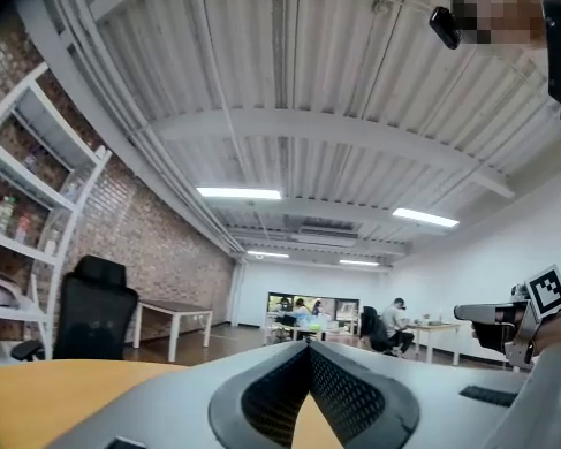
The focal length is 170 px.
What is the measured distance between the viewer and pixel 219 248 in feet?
17.52

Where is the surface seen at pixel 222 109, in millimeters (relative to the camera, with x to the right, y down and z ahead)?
(-695, -1335, 1911)

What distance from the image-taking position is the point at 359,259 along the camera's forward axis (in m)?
5.29

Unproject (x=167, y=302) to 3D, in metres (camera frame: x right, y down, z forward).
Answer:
(-2.112, 1.329, 2.818)

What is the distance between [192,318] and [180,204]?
104.08 inches

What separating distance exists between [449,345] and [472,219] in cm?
273.0

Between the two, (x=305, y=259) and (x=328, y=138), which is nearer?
(x=328, y=138)

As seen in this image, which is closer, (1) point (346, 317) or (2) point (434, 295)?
(2) point (434, 295)

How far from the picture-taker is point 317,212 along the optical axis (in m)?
3.21

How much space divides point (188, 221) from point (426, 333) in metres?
6.15

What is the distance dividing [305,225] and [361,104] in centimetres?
314.4

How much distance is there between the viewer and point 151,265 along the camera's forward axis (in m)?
2.60

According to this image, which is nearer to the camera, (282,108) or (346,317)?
(282,108)

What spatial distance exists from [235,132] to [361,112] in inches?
52.79

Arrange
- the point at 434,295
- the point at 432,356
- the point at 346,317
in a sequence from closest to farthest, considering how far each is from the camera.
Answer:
the point at 432,356, the point at 434,295, the point at 346,317

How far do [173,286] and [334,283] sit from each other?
4587mm

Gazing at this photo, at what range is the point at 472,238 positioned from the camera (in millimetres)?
2186

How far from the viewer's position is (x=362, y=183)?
2.63 m

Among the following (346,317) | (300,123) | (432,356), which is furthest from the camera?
(346,317)

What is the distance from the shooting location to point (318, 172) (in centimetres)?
261.1

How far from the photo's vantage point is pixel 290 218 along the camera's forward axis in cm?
417.5

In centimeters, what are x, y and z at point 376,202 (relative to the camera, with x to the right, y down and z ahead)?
(175.3, -46.4, 297.3)

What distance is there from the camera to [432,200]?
8.246ft
